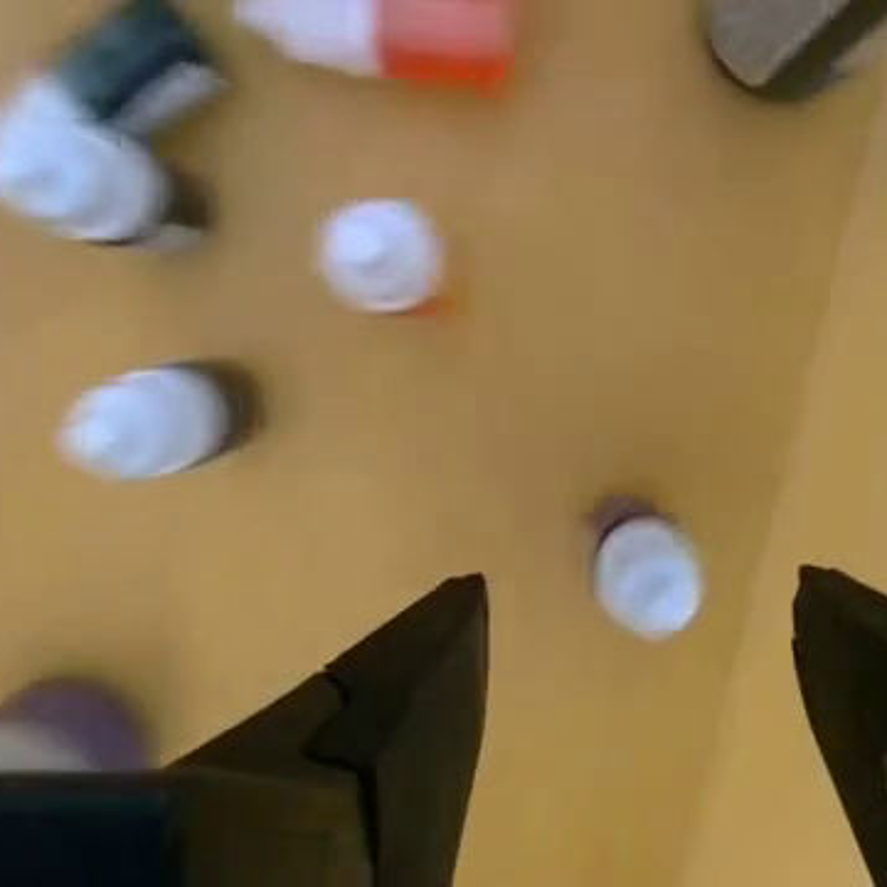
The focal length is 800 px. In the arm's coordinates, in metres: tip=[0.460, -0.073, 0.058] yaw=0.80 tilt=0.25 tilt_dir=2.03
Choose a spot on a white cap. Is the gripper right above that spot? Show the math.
White cap: at (646, 572)
Going straight down, the gripper lands at: (597, 528)
Offset right in the image ≈ 0.007 m
Offset up in the image ≈ -0.004 m
Image right, in the arm's axes = (cos(yaw), sin(yaw)) = (cos(0.80), sin(0.80)) = (0.697, 0.717)
Image up, in the arm's axes = (-sin(yaw), cos(yaw)) = (-0.717, 0.697)
Move = offset right * image right + offset up * image up = 0.007 * (0.697, 0.717) + (-0.004) * (-0.717, 0.697) = (0.008, 0.002) m
Goal = tip + move = (0.460, -0.073) + (0.008, 0.002) = (0.468, -0.071) m
Length of the move = sqrt(0.008^2 + 0.002^2) = 0.008 m
Lined up (within 0.02 m)? 0.008 < 0.02, so yes
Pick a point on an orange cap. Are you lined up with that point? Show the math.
Orange cap: at (383, 38)
Going straight down, the gripper lands at: (597, 528)
Offset right in the image ≈ -0.037 m
Offset up in the image ≈ 0.087 m
Image right, in the arm's axes = (cos(yaw), sin(yaw)) = (cos(0.80), sin(0.80)) = (0.697, 0.717)
Image up, in the arm's axes = (-sin(yaw), cos(yaw)) = (-0.717, 0.697)
Move = offset right * image right + offset up * image up = -0.037 * (0.697, 0.717) + 0.087 * (-0.717, 0.697) = (-0.088, 0.034) m
Goal = tip + move = (0.460, -0.073) + (-0.088, 0.034) = (0.372, -0.039) m
Length of the move = sqrt((-0.088)^2 + 0.034^2) = 0.094 m
Lined up (within 0.02 m)? 0.094 >= 0.02, so no
